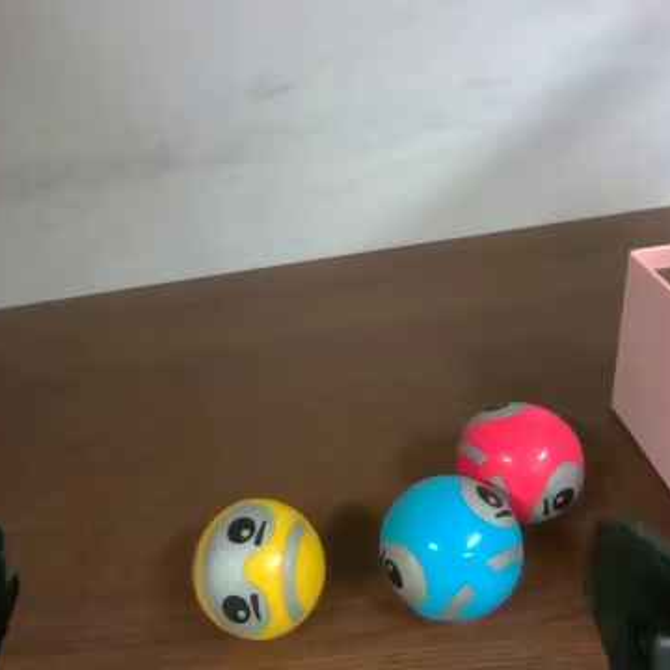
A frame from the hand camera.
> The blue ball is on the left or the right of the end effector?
right
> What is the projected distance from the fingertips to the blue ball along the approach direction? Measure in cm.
10.2
